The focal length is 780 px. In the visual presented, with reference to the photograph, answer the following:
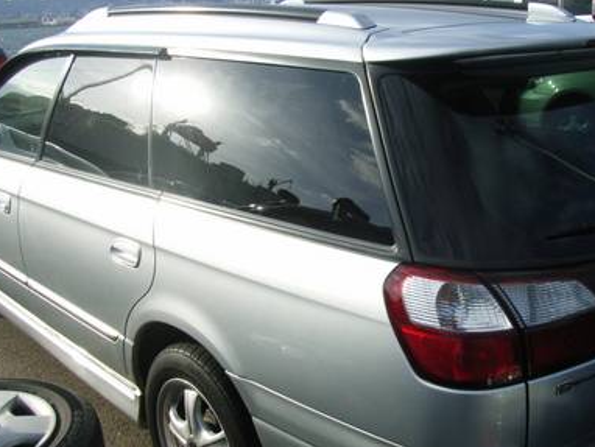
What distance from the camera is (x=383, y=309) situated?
184cm

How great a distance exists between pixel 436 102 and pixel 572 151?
0.43 meters

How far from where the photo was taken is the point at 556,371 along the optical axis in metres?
1.78

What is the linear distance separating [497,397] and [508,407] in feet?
0.12

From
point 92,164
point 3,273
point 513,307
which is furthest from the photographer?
point 3,273

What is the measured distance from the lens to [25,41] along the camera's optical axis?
4203 millimetres

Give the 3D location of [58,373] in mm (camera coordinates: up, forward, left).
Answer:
(-733, 3893, 1166)

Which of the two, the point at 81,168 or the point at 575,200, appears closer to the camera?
the point at 575,200

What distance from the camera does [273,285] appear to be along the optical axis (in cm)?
212

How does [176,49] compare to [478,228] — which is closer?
[478,228]

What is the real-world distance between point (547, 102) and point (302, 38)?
72 cm

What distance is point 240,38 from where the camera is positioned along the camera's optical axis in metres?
2.48

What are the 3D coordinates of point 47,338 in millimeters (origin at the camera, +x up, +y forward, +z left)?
(-500, 3447, 1077)

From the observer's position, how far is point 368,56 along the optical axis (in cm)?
204

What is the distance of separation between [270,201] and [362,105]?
1.35 ft

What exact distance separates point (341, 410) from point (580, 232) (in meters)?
0.75

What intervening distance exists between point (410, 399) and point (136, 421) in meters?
1.46

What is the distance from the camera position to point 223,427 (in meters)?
2.37

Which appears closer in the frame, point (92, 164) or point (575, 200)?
point (575, 200)

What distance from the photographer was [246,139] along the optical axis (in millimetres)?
2383

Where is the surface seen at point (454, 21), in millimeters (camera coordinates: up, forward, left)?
(613, 2358, -475)

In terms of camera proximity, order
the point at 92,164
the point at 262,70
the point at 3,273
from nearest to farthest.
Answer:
the point at 262,70 → the point at 92,164 → the point at 3,273

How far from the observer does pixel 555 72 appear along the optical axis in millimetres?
2129
